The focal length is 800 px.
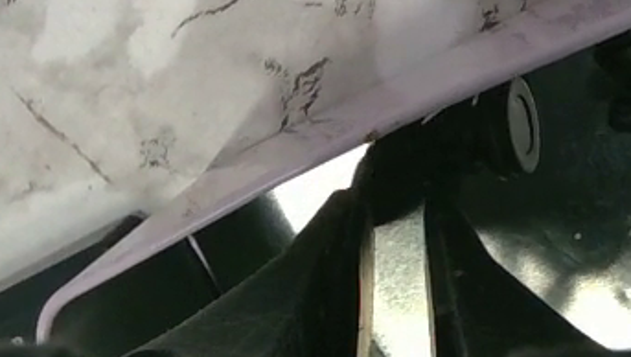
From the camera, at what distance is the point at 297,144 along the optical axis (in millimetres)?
142

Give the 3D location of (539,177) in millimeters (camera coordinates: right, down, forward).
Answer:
(41, 0, 143)

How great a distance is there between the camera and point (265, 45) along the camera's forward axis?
15.3 cm

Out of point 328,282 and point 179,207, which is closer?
point 328,282

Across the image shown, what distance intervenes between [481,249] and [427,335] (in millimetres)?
55

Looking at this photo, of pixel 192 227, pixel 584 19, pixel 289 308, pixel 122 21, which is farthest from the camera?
pixel 122 21

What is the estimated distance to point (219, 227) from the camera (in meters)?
0.168

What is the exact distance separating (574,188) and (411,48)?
0.129ft

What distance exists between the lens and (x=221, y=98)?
0.159 meters

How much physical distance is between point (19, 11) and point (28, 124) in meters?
0.024

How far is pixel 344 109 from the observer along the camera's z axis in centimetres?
14.6

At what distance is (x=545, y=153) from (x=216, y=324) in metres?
0.075

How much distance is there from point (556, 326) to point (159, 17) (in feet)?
0.339

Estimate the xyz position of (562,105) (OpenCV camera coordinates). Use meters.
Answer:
(0.044, -0.013, 0.137)

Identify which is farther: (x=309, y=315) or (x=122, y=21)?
(x=122, y=21)

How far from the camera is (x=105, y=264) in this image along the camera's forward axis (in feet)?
0.496

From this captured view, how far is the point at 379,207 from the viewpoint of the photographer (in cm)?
15.0

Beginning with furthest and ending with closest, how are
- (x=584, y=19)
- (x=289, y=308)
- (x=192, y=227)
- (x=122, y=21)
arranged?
(x=122, y=21) > (x=192, y=227) > (x=584, y=19) > (x=289, y=308)

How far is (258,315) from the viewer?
92 mm

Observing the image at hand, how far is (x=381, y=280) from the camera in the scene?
0.160 metres

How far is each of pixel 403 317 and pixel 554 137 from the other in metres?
0.049

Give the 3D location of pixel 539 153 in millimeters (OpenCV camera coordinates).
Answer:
(41, -4, 141)

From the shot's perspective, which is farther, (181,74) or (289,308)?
(181,74)
